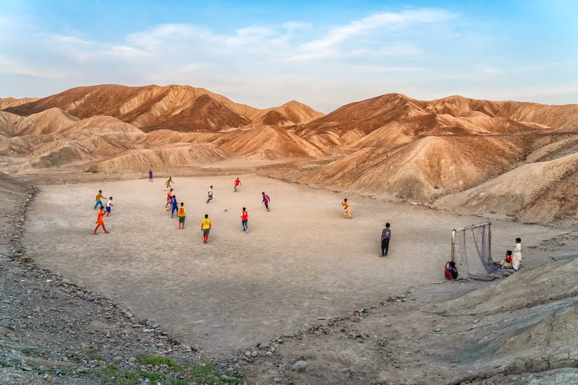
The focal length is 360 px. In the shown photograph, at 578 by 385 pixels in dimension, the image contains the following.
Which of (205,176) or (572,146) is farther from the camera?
(205,176)

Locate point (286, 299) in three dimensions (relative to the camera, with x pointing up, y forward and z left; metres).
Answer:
(-3.05, 10.38, 0.08)

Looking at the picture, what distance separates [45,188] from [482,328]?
33631 millimetres

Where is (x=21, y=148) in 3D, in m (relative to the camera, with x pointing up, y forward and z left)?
(8.31, 68.25, 50.29)

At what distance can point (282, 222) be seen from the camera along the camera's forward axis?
20547 millimetres

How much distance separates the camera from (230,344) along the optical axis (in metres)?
7.80

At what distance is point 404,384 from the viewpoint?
20.4 ft

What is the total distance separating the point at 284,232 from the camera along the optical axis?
18344mm

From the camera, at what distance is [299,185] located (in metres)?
35.9

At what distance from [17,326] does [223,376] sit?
420 centimetres

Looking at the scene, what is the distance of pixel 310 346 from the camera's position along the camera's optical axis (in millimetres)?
7680

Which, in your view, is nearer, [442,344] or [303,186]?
[442,344]

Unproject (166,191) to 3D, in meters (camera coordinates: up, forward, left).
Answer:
(0.05, 30.55, 10.31)

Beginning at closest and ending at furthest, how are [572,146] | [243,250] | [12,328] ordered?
1. [12,328]
2. [243,250]
3. [572,146]

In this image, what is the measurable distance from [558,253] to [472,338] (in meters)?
9.59

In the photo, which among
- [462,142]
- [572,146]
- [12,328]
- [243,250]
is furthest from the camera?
[462,142]

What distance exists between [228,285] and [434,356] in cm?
642

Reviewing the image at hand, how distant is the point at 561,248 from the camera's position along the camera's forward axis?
14719 millimetres

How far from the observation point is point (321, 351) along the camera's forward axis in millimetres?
7340

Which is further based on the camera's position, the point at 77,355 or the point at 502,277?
the point at 502,277

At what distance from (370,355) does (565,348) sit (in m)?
3.23

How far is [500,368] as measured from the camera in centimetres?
553

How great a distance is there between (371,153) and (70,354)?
35.6 metres
